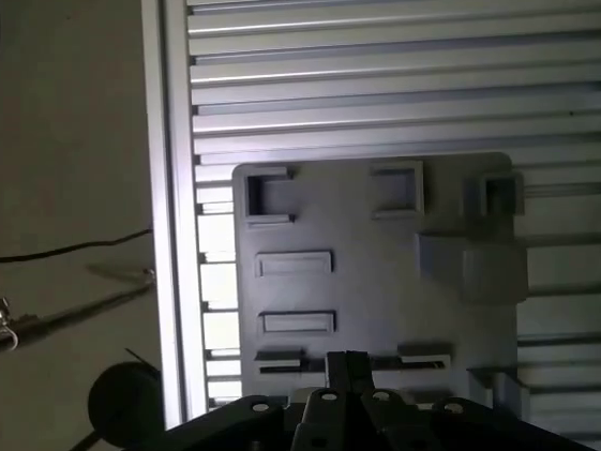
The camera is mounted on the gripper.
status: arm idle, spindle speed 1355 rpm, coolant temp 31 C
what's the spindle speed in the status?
The spindle speed is 1355 rpm.
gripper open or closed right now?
The gripper looks closed, with its fingers together.
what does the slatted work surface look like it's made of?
It looks like metal, probably aluminium.
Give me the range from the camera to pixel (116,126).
1.167 m.
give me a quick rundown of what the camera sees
A grey plate with several raised holders and pockets sits on a slatted, silvery table. A black gripper reaches in from the bottom edge. To the left, past the table's edge, there's a dark cable and some other dark equipment over a dim floor.
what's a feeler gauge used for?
It's used to measure small gaps between two parts.
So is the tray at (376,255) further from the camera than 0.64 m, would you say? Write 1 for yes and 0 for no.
0
